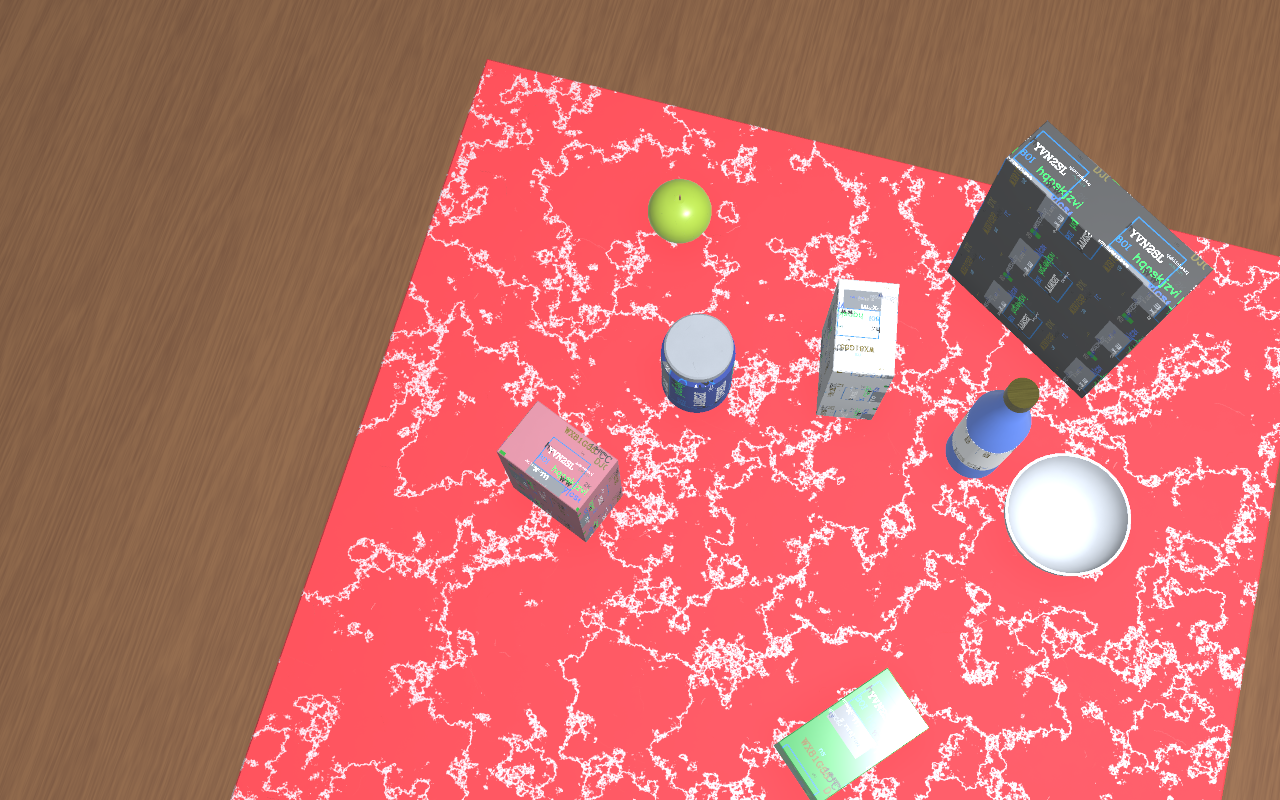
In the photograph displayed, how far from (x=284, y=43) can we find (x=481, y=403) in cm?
144.7

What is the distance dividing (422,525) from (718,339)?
0.380m

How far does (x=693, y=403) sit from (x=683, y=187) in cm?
24.2

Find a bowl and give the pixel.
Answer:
[1067,515]

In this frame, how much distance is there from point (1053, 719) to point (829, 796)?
0.261 m

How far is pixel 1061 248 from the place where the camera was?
1387mm

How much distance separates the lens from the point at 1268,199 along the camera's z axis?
2.650 meters

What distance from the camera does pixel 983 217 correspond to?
4.820ft

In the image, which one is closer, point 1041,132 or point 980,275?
point 1041,132

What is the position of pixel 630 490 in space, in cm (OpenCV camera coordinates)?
(-1.0, 9.8, 157.1)

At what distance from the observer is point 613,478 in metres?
1.453

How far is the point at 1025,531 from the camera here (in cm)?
154.6

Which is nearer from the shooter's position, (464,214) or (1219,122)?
(464,214)

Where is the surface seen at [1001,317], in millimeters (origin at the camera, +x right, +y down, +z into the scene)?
(400, -91, 1605)

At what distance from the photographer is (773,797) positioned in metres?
1.482

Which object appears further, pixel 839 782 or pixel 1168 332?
pixel 1168 332

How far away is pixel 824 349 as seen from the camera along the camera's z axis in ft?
5.102

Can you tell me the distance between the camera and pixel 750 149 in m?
1.678
